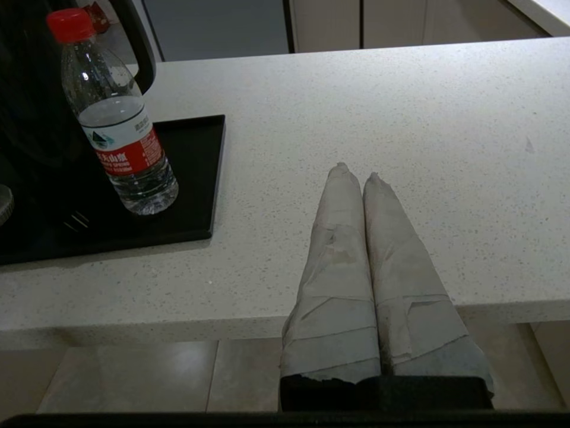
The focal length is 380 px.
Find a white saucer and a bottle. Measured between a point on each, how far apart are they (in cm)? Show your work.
White saucer: pixel (3, 208), depth ~ 44.1 cm
Bottle: pixel (103, 94), depth ~ 35.6 cm
Offset across the image ~ 19.8 cm
Depth offset = 44.1 - 35.6 = 8.5 cm
Distance = sqrt(offset across the image**2 + depth offset**2) = sqrt(19.8**2 + 8.5**2) = 21.5 cm
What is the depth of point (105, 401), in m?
1.145
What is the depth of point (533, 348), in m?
1.118
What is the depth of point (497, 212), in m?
0.427
